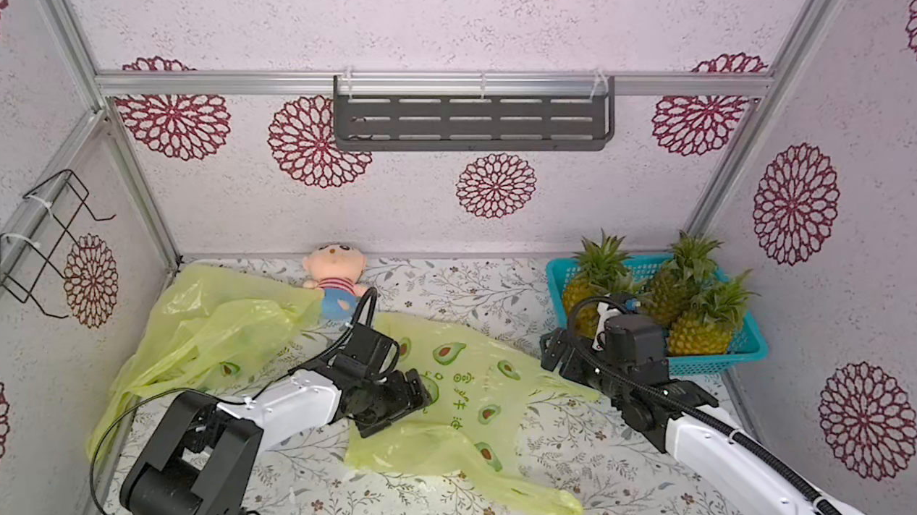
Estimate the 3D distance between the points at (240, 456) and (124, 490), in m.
0.116
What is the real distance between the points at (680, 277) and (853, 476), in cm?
39.6
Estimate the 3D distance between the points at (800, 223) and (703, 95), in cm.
28.6
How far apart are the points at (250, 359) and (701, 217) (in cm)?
99.3
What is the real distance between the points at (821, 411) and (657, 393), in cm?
48.2
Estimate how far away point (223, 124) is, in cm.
102.3
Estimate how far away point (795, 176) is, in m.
0.935
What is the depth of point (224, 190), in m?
1.141
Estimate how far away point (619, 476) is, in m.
0.915
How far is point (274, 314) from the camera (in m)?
0.987
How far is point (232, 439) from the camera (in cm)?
48.8
